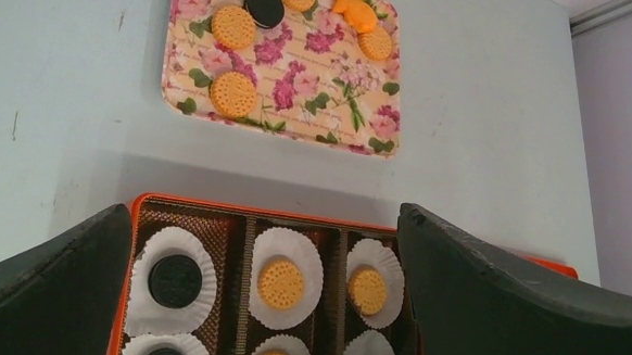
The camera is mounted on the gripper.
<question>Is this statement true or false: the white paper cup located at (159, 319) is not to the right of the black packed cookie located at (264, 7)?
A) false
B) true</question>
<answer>B</answer>
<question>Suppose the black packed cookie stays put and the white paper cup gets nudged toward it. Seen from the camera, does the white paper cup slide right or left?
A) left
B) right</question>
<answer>B</answer>
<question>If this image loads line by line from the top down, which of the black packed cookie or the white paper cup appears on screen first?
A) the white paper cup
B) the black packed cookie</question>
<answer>B</answer>
